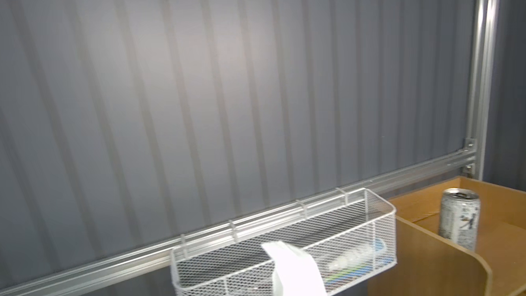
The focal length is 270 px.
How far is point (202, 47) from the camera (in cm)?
41.3
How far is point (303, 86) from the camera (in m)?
0.49
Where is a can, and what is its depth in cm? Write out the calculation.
Pixel: (460, 201)
Endpoints: (456, 242), (462, 188)
Span in pixels = sqrt((462 - 456)^2 + (242 - 188)^2) = 54 px
Actual span ≈ 9.0 cm
Depth = focal length * actual span / span in pixels = 270 * 9.0 / 54 = 45.0 cm
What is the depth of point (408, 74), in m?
0.59
